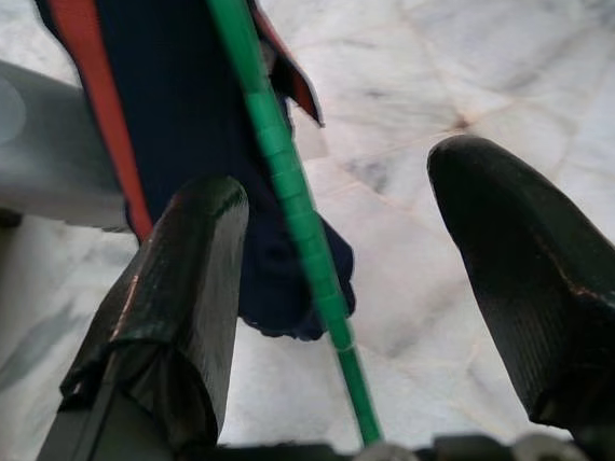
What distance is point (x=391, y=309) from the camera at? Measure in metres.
0.820 m
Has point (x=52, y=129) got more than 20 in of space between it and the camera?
Nope
